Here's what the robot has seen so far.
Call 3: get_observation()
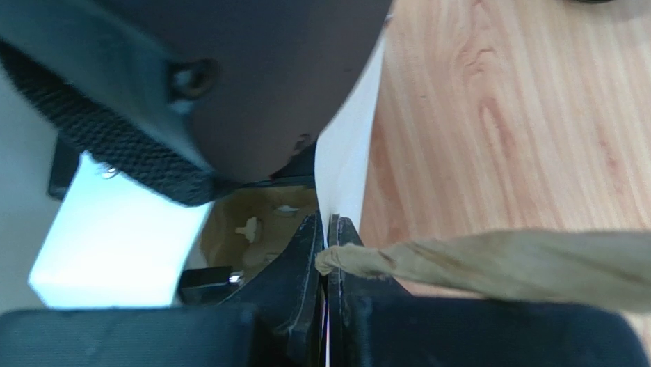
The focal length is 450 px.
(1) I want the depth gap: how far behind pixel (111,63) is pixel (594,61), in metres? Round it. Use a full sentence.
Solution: Behind pixel (111,63), at a greater camera distance, sits pixel (594,61), by 0.29 m.
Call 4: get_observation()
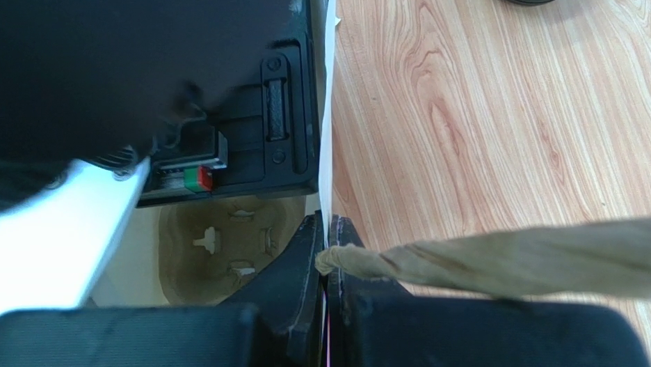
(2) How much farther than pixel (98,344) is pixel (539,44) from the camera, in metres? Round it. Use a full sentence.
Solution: The difference in camera distance, pixel (539,44) minus pixel (98,344), is 0.34 m.
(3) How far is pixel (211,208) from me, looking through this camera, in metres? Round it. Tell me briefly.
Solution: Pixel (211,208) lies at roughly 0.37 m from the camera.
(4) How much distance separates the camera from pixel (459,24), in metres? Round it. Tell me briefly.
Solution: The camera sees pixel (459,24) at a depth of 0.37 m.
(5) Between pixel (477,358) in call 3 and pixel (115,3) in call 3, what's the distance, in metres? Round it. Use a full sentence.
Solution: The straight-line distance between pixel (477,358) in call 3 and pixel (115,3) in call 3 is 0.05 m.
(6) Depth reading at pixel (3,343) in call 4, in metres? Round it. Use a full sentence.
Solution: The picture puts pixel (3,343) in call 4 at a depth of 0.03 m.
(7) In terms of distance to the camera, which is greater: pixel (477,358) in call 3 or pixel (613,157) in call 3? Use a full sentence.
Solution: Of pixel (477,358) in call 3 and pixel (613,157) in call 3, the more remote from the camera is pixel (613,157) in call 3.
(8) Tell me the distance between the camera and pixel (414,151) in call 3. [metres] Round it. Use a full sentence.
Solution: In camera coordinates, pixel (414,151) in call 3 has a depth of 0.36 m.
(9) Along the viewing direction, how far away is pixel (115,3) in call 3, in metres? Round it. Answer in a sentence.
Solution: The camera's distance to pixel (115,3) in call 3 comes out to 0.05 m.
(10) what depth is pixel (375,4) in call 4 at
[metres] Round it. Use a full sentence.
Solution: Relative to the camera, pixel (375,4) in call 4 sits at a depth of 0.37 m.
